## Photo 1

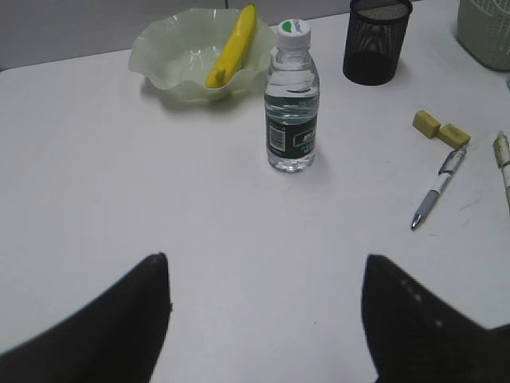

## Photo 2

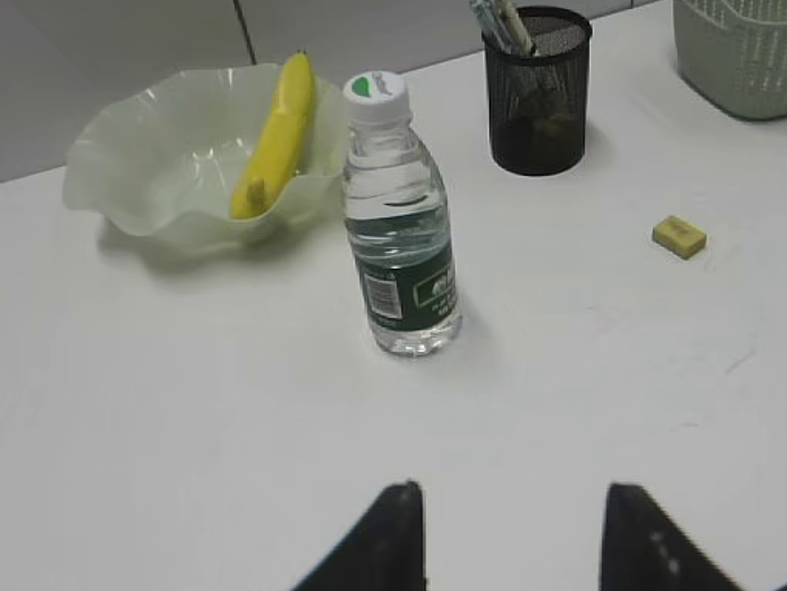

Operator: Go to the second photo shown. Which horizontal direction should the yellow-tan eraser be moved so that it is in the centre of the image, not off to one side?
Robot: left
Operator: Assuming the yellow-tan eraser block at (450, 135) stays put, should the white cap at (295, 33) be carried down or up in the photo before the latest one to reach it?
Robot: down
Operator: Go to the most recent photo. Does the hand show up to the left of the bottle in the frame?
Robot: no
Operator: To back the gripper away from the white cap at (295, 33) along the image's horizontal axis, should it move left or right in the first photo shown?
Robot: left
